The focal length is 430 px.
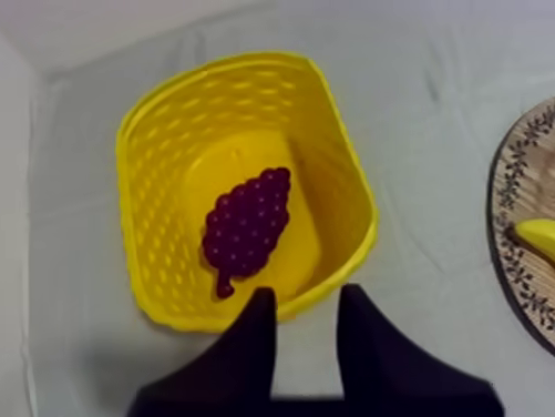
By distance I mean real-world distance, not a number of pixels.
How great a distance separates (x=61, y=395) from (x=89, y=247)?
0.578ft

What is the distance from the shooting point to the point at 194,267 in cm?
41.8

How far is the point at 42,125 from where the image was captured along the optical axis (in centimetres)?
55.1

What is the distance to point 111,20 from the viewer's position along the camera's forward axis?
0.526 meters

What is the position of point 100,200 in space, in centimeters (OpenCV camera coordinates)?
(-21.3, -1.0, 48.4)

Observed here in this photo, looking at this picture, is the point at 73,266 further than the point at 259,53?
Yes

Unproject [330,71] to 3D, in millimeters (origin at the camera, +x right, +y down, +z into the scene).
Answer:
(62, -163, 489)

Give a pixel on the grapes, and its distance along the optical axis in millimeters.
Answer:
[247,222], 386 millimeters

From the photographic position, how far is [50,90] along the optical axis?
0.575 meters

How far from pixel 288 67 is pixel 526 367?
362mm

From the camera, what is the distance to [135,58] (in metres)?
0.558

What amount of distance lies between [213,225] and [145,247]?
69mm

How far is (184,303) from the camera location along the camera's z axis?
1.195ft

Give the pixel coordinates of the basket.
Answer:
(151,133)

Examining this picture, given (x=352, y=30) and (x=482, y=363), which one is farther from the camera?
(x=352, y=30)

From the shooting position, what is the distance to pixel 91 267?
455 mm

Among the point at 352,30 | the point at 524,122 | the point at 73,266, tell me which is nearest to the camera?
the point at 524,122

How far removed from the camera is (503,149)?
0.404m

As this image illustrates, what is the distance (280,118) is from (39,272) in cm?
34.5
